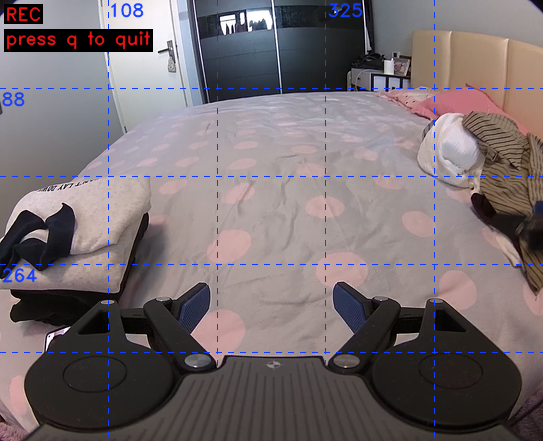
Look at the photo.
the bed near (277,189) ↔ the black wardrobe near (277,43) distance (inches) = 85
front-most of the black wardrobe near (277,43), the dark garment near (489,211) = dark garment
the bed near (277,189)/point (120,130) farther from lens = point (120,130)
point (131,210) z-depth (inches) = 11
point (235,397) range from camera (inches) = 2
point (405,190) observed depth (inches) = 18
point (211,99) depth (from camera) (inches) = 88
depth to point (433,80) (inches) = 46
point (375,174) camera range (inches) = 21
